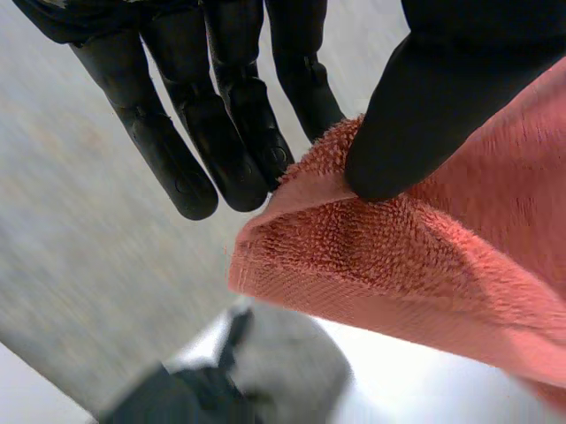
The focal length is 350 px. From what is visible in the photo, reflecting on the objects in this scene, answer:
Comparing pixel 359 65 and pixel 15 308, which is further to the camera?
pixel 359 65

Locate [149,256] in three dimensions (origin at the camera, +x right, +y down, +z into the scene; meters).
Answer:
(-0.250, 0.077, 0.642)

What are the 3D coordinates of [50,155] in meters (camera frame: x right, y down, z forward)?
(-0.384, -0.097, 0.567)

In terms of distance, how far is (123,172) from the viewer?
610 millimetres

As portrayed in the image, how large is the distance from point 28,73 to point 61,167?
151mm

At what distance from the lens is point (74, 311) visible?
607mm

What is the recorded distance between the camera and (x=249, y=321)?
1.637 feet

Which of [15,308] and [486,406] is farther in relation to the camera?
[15,308]

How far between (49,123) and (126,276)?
28.9cm

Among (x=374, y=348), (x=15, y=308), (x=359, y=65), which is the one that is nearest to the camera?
(x=374, y=348)

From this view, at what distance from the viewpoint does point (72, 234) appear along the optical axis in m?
0.592

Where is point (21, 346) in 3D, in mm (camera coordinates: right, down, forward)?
(-446, 225, 585)

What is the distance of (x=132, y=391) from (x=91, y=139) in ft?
1.359

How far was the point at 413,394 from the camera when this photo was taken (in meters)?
0.330

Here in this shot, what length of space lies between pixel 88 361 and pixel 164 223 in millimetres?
285

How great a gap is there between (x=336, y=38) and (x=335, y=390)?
0.678 m

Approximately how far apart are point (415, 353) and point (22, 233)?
614 mm

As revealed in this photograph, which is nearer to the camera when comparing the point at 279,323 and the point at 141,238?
the point at 279,323

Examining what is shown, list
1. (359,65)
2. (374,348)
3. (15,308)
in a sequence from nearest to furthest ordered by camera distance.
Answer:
1. (374,348)
2. (15,308)
3. (359,65)

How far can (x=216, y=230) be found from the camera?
68.3 cm

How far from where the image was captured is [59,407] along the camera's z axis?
601mm

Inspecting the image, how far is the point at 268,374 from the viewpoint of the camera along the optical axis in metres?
0.357

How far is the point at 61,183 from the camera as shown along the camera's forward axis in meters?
0.577
